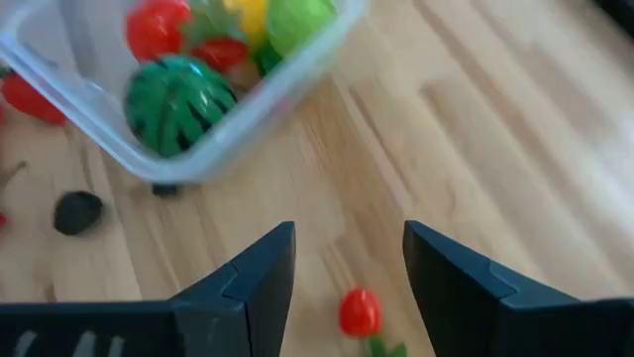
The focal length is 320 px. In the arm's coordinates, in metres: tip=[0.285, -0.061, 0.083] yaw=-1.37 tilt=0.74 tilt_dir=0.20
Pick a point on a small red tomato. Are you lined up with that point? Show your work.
Small red tomato: at (360, 308)
Spot straight below the gripper: (339, 267)
Gap right in the image ≈ 0.011 m
Gap up in the image ≈ -0.024 m
Image right, in the arm's axes = (cos(yaw), sin(yaw)) = (cos(-1.37), sin(-1.37)) = (0.199, -0.980)
Image up, in the arm's axes = (-sin(yaw), cos(yaw)) = (0.980, 0.199)
Move = gap right · image right + gap up · image up = 0.011 · (0.199, -0.980) + (-0.024) · (0.980, 0.199) = (-0.021, -0.016) m
New position = tip + move = (0.285, -0.061) + (-0.021, -0.016) = (0.264, -0.077) m
Length of the move = √((-0.021)² + (-0.016)²) = 0.026 m
Lined up (within 0.02 m)? 0.026 ≥ 0.02, so no
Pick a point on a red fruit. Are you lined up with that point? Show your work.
Red fruit: at (223, 53)
Spot straight below the gripper: (339, 267)
Gap right in the image ≈ -0.074 m
Gap up in the image ≈ 0.125 m
Image right, in the arm's axes = (cos(yaw), sin(yaw)) = (cos(-1.37), sin(-1.37)) = (0.199, -0.980)
Image up, in the arm's axes = (-sin(yaw), cos(yaw)) = (0.980, 0.199)
Move = gap right · image right + gap up · image up = -0.074 · (0.199, -0.980) + 0.125 · (0.980, 0.199) = (0.108, 0.097) m
New position = tip + move = (0.285, -0.061) + (0.108, 0.097) = (0.393, 0.036) m
Length of the move = √(0.108² + 0.097²) = 0.145 m
Lined up (within 0.02 m)? 0.145 ≥ 0.02, so no
